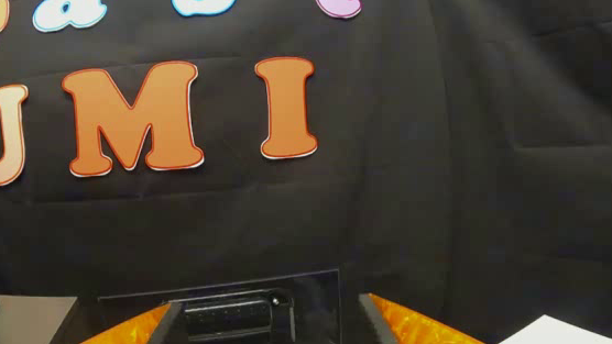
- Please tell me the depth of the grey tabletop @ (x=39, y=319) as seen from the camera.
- 34.3 centimeters.
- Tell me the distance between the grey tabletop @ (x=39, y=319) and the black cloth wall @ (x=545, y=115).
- 128.2 centimeters.
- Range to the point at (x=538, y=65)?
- 89.2 centimeters.
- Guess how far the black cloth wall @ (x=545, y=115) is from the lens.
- 90.3 centimeters.
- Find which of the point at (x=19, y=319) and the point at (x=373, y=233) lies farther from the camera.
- The point at (x=373, y=233).
